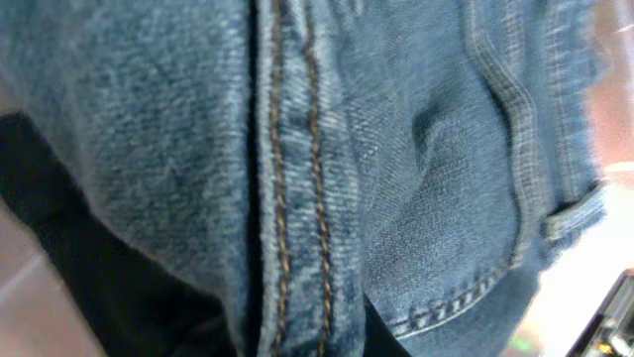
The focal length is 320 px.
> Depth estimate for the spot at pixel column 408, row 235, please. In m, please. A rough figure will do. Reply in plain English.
From the lens, the spot at pixel column 408, row 235 is about 0.20 m away.
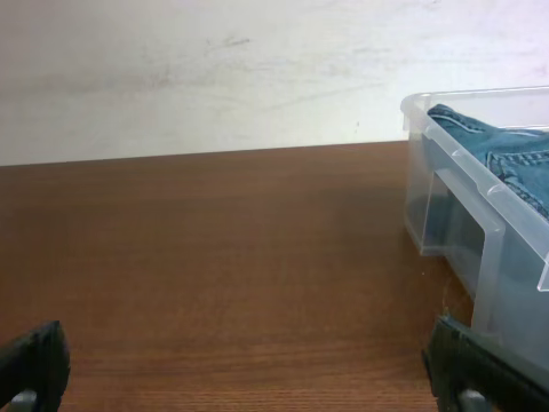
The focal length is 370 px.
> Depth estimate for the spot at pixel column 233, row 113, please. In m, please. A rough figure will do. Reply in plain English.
From the lens, the spot at pixel column 233, row 113 is about 0.60 m away.
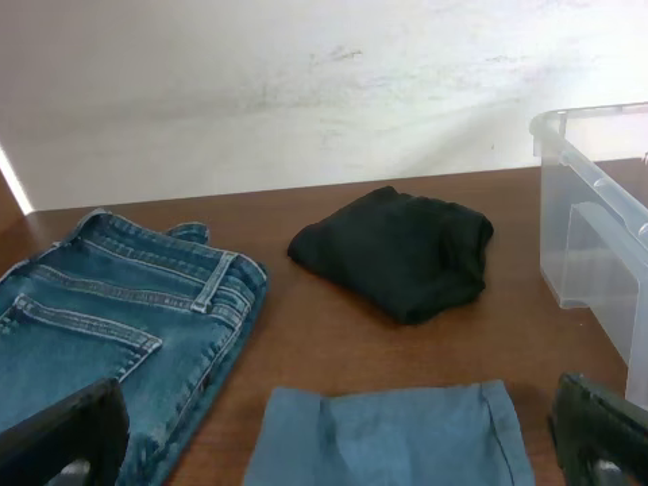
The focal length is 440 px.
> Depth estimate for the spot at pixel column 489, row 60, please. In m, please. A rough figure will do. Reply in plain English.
From the lens, the spot at pixel column 489, row 60 is about 0.53 m away.
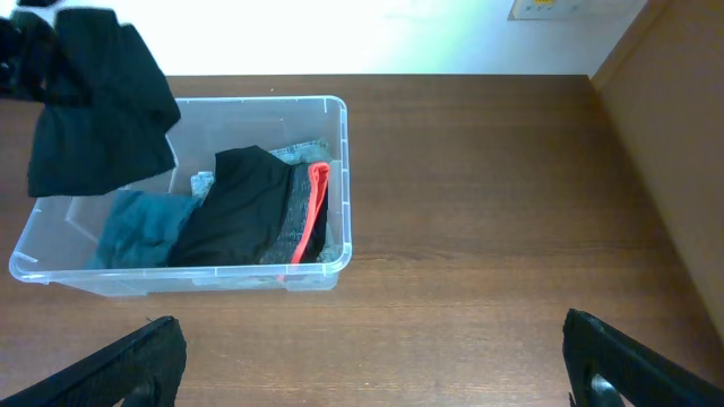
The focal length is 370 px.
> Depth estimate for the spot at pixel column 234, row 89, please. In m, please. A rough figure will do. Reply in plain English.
From the lens, the spot at pixel column 234, row 89 is about 0.75 m away.
